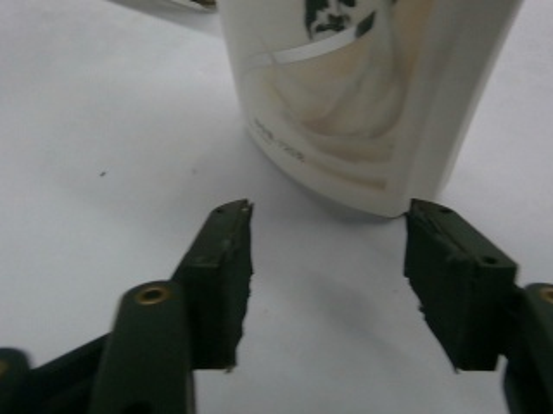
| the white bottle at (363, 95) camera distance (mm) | 105 |
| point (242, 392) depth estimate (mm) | 131 |
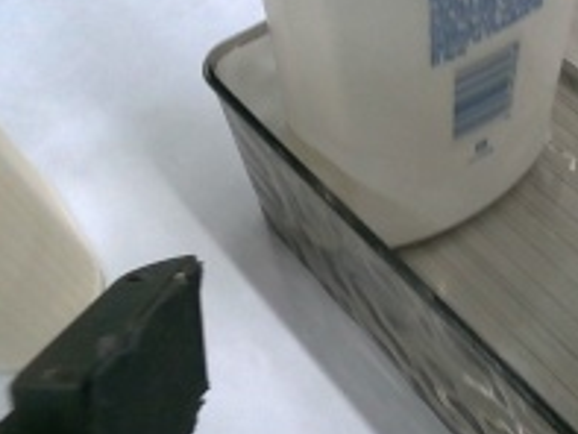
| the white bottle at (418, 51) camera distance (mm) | 161 |
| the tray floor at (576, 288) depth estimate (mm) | 210 |
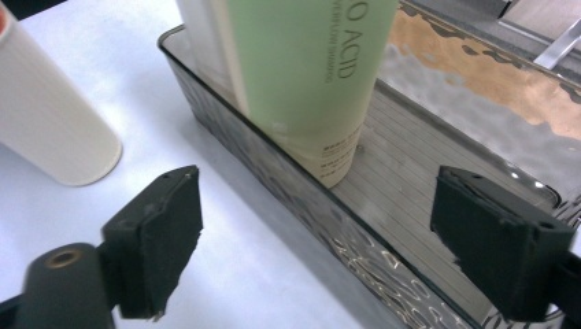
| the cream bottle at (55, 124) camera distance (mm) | 187 |
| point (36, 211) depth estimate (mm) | 221 |
